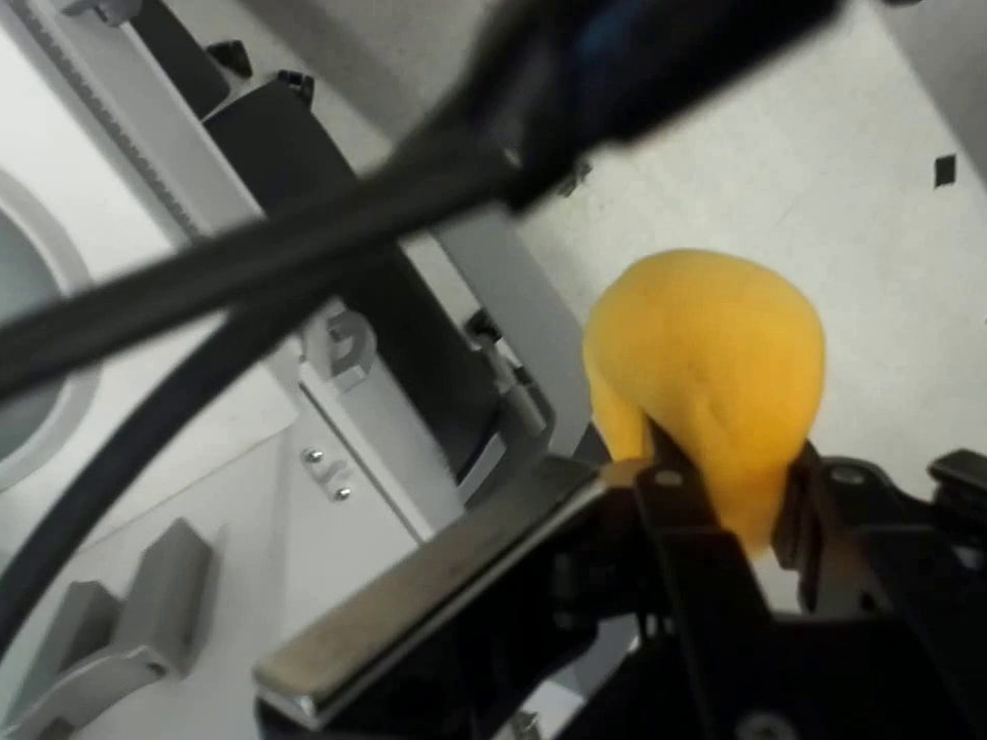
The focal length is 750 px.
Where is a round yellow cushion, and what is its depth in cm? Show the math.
Location: (705, 347)
Edges: (584, 346), (810, 429)
Apparent size = sqrt((810 - 584)^2 + (429 - 346)^2) = 241 px
Real size ≈ 5.0 cm
Distance = focal length * real size / apparent size = 750 * 5.0 / 241 = 15.6 cm
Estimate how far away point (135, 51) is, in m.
0.48
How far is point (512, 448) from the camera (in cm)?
78.3
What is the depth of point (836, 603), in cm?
11.5
